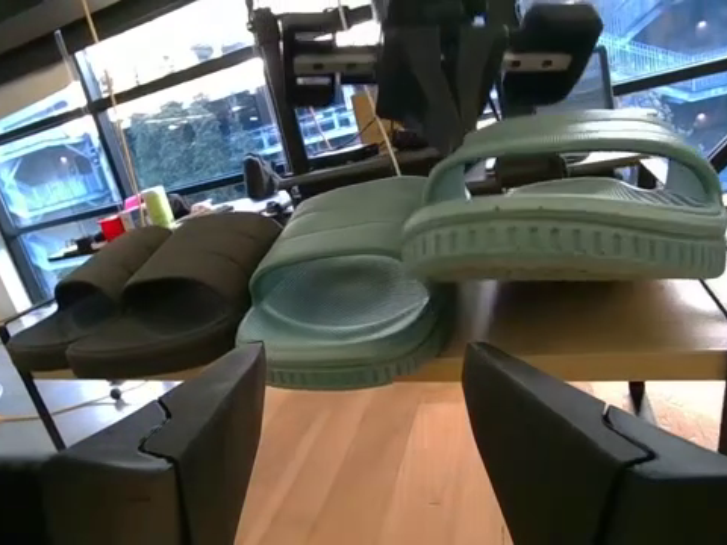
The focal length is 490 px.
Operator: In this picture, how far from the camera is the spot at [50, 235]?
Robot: 3795 millimetres
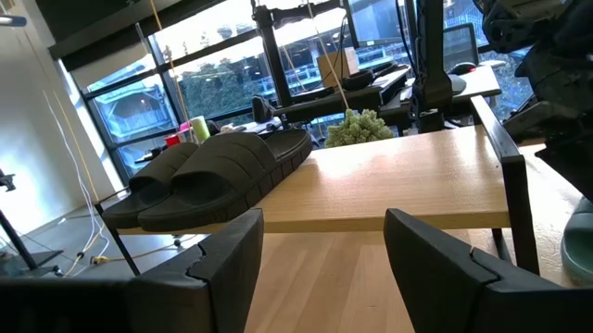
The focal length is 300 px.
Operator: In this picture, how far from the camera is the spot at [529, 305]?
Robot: 48 millimetres
